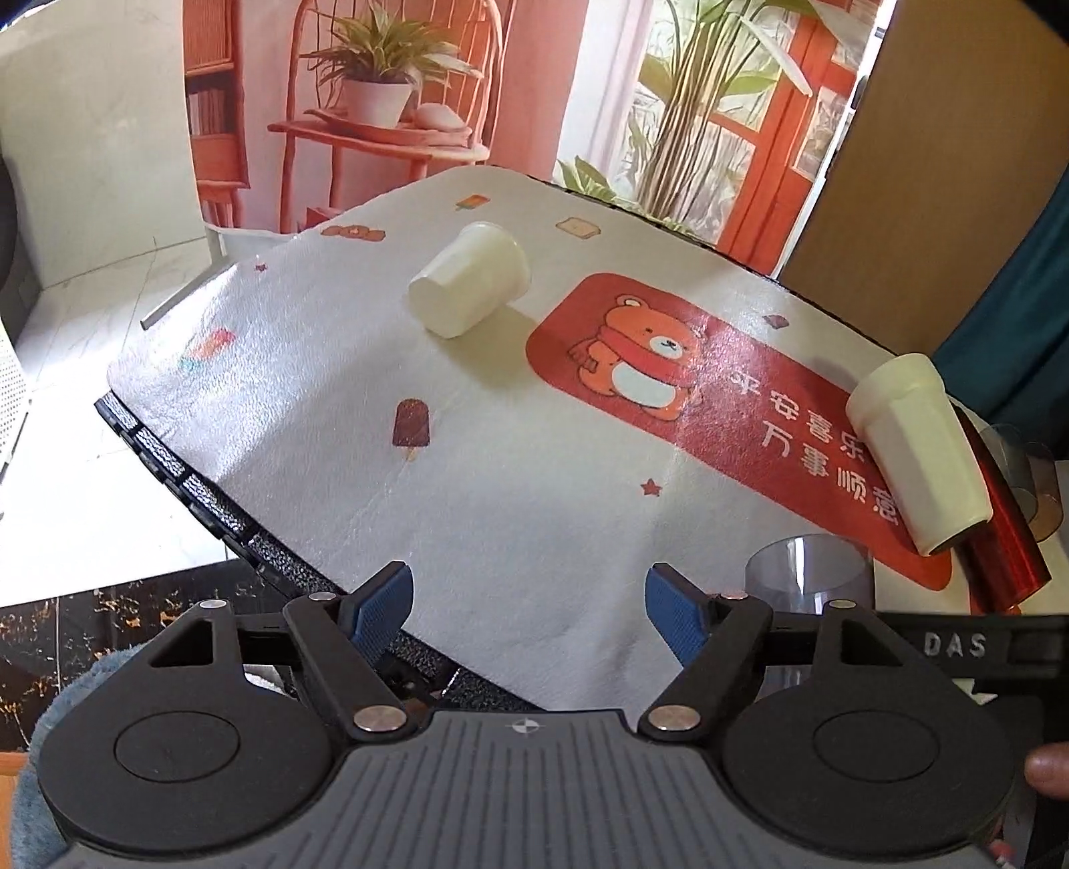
Question: To guard the large cream cup at x=919, y=448 against a sideways collision with the small cream cup at x=467, y=281, on which side of the large cream cup at x=919, y=448 should a bumper go, right or left?
Answer: left

Question: Asked which side of the large cream cup at x=919, y=448 the small cream cup at x=467, y=281 is on, which answer would be the truth, right or left?
Answer: left

